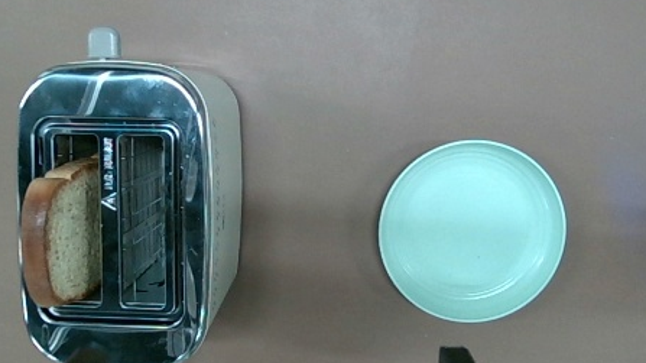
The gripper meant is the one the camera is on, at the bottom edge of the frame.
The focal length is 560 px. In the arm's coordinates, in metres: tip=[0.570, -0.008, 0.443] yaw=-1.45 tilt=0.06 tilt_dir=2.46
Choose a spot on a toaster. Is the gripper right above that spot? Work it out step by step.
Toaster: at (214, 200)
Going straight down, the gripper lands at: (318, 151)
Gap right in the picture ≈ -0.080 m
Gap up in the picture ≈ -0.017 m
Picture right, in the arm's axes = (cos(yaw), sin(yaw)) = (cos(-1.45), sin(-1.45)) = (0.121, -0.993)
Picture up, in the arm's axes = (-sin(yaw), cos(yaw)) = (0.993, 0.121)
Move = gap right × picture right + gap up × picture up = -0.080 × (0.121, -0.993) + (-0.017) × (0.993, 0.121) = (-0.027, 0.077) m
Goal = tip + move = (0.570, -0.008) + (-0.027, 0.077) = (0.543, 0.069) m
Length of the move = √((-0.027)² + 0.077²) = 0.082 m
Lined up (within 0.02 m)? 0.082 ≥ 0.02, so no
